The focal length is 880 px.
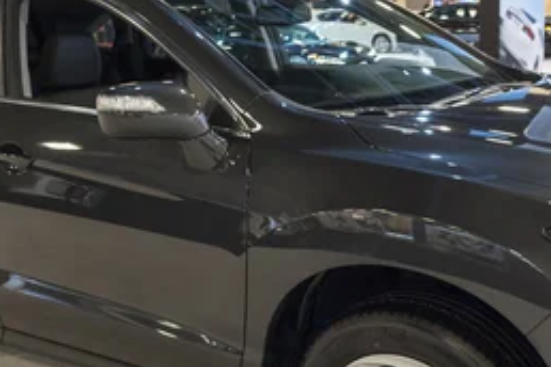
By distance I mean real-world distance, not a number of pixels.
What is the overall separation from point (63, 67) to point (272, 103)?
83cm

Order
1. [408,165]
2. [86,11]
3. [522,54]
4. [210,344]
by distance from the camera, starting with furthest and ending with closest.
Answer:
1. [522,54]
2. [86,11]
3. [210,344]
4. [408,165]

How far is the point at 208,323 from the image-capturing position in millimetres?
2364

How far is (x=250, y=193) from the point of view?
2.21m

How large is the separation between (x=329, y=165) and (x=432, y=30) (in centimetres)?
137

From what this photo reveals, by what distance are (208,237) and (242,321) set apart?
23 centimetres

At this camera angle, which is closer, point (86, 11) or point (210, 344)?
point (210, 344)

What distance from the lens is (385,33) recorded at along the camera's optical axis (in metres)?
3.08

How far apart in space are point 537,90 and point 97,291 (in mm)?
1487

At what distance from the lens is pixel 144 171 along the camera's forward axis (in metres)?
2.41

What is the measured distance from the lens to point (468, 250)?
1867 mm

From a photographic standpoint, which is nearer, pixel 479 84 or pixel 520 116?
pixel 520 116

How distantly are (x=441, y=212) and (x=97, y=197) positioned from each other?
1.05 meters

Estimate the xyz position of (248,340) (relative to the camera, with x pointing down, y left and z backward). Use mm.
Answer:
(411, 68, -2296)

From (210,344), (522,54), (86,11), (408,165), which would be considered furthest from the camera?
(522,54)

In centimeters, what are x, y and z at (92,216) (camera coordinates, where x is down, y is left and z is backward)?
(10, 52, -254)

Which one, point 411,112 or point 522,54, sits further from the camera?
point 522,54

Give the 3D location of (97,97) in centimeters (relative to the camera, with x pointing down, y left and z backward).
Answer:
(-24, 49, -246)

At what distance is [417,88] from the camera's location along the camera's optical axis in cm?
268

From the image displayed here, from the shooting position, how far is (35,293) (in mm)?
2770

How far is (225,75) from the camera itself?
234 cm

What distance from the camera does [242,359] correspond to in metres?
2.32

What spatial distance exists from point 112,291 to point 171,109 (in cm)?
64
